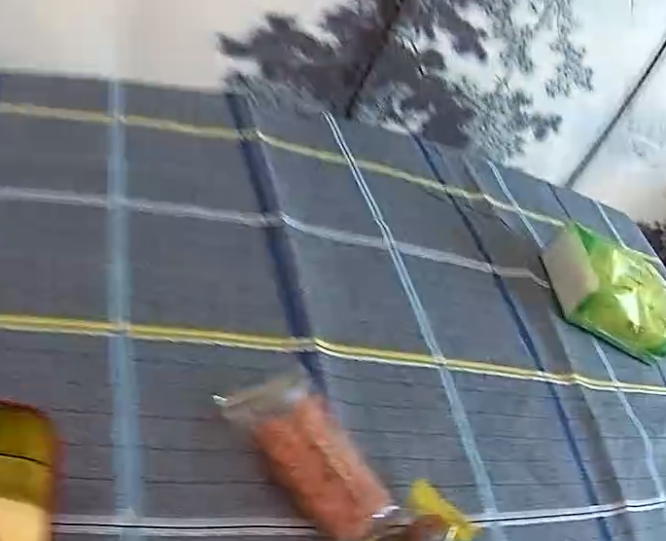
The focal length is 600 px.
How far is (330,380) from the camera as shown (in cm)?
33.8

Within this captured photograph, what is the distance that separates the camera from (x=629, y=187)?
1.061m

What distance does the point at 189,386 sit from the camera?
0.295 m

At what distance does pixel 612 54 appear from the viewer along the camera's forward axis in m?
0.818

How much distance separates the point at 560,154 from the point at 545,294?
20.39 inches

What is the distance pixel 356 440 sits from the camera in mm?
317

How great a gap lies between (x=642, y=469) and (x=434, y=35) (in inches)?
20.99

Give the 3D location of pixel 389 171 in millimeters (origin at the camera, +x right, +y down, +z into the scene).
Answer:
(54, -92, 552)

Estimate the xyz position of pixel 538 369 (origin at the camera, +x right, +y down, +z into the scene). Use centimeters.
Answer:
(16.0, 6.8, 44.0)

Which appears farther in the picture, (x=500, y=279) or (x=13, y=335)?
(x=500, y=279)

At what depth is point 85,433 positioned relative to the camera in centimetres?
25.2

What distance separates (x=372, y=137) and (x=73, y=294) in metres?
0.369

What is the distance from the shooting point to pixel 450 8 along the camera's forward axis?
2.235 feet

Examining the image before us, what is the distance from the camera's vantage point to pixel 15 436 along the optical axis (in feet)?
0.693

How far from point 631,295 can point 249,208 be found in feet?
1.136

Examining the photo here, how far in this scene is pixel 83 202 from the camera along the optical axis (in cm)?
36.1

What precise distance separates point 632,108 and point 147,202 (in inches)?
34.36

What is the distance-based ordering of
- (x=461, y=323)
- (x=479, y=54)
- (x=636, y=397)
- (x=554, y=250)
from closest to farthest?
(x=461, y=323)
(x=636, y=397)
(x=554, y=250)
(x=479, y=54)

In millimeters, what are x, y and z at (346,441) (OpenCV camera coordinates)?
(8, 84, 289)

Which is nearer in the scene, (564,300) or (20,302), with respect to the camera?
(20,302)

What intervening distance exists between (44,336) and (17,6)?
44.9 centimetres

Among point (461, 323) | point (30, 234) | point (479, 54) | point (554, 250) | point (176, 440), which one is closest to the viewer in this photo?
point (176, 440)

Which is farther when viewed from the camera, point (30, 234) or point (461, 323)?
point (461, 323)
